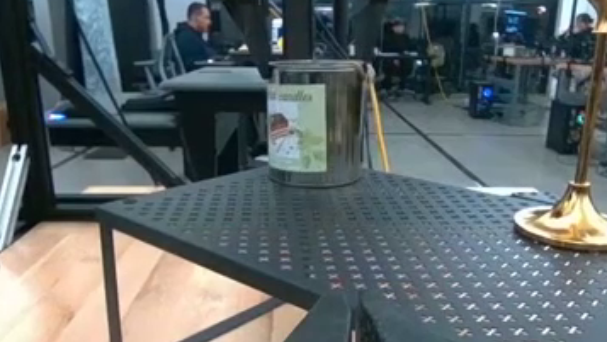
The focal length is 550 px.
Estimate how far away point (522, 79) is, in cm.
546.7
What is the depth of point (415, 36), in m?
5.35
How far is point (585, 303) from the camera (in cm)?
24.5
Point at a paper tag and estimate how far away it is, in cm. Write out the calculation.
Pixel: (296, 142)
Opposite edges: (295, 85), (298, 170)
Span in pixels = √((298 − 295)² + (170 − 85)²) = 85 px
True span ≈ 6.1 cm
Depth = focal length × true span ÷ span in pixels = 550 × 6.1 ÷ 85 = 39.5 cm
